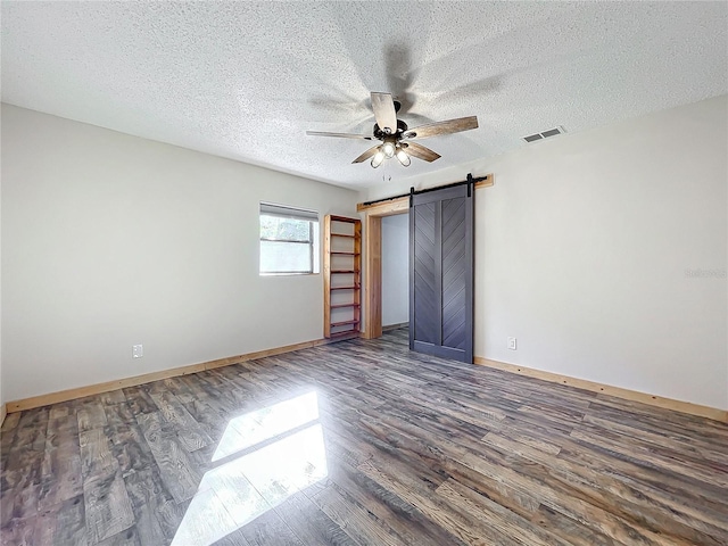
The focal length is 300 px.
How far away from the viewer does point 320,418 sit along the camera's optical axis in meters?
2.46

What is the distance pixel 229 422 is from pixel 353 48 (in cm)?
284

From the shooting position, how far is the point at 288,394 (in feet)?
9.66

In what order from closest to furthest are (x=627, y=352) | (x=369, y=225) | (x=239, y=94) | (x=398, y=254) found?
(x=239, y=94) → (x=627, y=352) → (x=369, y=225) → (x=398, y=254)

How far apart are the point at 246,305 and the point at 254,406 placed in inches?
67.0

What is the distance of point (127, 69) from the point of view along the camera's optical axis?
209cm

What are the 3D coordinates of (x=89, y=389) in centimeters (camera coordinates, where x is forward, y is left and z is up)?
(290, 266, -113)

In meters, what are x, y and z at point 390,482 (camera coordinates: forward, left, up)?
(1.70, -0.15, -1.19)

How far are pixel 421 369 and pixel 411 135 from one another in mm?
2639

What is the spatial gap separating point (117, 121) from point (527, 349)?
487 centimetres

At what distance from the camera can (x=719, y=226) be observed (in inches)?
95.0

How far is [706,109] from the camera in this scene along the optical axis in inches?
96.7

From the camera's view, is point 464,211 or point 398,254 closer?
point 464,211

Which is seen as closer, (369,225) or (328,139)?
(328,139)

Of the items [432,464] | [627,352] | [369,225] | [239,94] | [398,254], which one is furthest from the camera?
[398,254]

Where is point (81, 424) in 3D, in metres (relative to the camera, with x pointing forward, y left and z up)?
(2.36, 2.23, -1.20)

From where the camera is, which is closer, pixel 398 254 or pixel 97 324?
pixel 97 324

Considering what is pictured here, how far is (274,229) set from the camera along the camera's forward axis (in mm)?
4445

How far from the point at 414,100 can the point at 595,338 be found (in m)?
2.86

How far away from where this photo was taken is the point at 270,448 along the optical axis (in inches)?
80.2

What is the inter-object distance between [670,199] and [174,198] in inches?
194

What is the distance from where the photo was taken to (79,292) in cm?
286

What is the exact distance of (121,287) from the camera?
3086 mm
